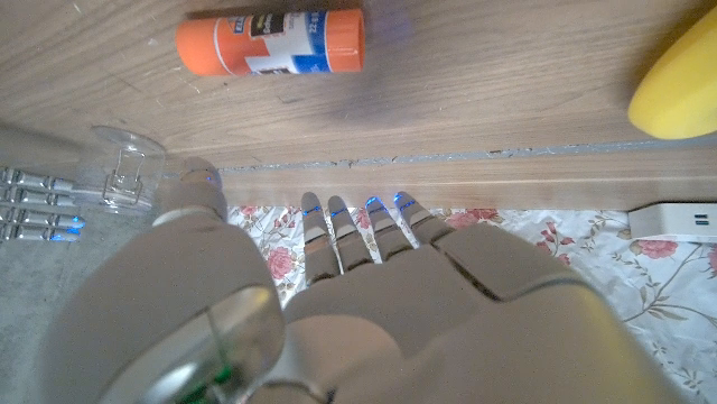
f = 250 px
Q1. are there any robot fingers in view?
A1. yes, there are several

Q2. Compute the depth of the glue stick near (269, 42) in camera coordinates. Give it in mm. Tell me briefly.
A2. The glue stick near (269, 42) sits about 132 mm away.

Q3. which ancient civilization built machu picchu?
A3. the inca

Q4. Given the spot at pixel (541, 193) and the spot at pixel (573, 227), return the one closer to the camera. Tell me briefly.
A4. The closer one is the spot at pixel (541, 193).

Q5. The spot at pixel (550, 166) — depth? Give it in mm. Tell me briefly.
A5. 291 mm, roughly.

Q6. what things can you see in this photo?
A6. there's a glue stick, part of a smooth yellow object, a clear plastic cup-like thing, robot hands, a white box with ports and a floral cloth.

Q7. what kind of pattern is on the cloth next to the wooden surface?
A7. floral

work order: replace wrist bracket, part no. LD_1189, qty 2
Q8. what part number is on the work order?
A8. LD_1189

